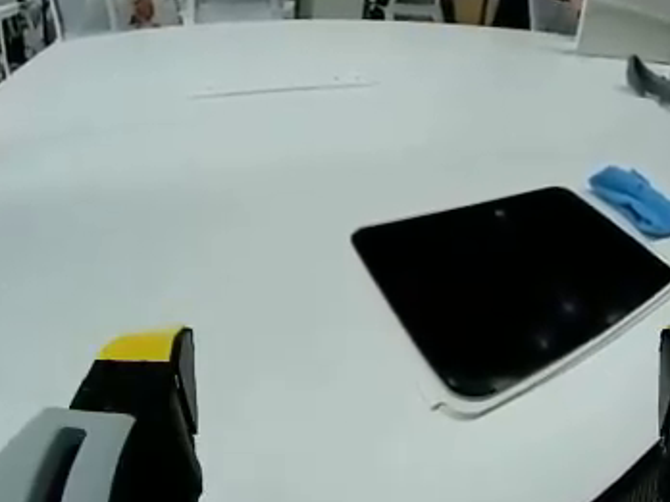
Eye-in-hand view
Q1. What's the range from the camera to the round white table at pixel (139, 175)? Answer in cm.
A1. Approx. 37.8 cm

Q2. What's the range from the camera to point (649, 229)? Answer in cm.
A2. Approx. 30.6 cm

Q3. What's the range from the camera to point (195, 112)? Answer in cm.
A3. Approx. 50.3 cm

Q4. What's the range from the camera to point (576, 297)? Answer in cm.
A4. Approx. 25.4 cm

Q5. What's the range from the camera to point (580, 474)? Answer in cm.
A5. Approx. 16.3 cm

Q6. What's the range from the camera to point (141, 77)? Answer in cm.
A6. Approx. 63.0 cm

